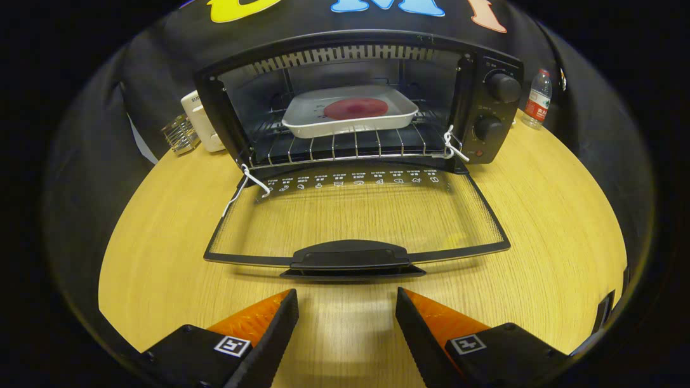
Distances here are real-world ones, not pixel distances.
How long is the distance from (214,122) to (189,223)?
173 millimetres

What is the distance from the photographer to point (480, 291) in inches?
5.46

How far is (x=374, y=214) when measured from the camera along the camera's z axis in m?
0.212

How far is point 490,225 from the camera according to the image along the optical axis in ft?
0.458

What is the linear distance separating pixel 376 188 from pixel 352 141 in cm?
6.7

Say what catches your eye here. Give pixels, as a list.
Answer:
- toaster oven [360,98]

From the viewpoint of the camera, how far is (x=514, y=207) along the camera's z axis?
19.5cm

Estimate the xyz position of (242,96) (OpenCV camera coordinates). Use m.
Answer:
(-0.122, -0.138, 0.202)

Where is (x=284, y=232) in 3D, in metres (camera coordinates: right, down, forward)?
(-0.065, 0.046, 0.212)

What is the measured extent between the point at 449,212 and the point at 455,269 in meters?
0.071

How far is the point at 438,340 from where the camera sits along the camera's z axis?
6.6 centimetres

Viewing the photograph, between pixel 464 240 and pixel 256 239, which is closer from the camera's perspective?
pixel 464 240

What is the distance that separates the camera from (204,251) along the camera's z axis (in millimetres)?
206

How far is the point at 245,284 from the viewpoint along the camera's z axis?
17.0cm

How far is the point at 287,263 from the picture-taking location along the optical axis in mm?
136

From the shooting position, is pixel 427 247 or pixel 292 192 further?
pixel 292 192

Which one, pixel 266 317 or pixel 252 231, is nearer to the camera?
pixel 266 317

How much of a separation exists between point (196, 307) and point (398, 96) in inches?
14.57
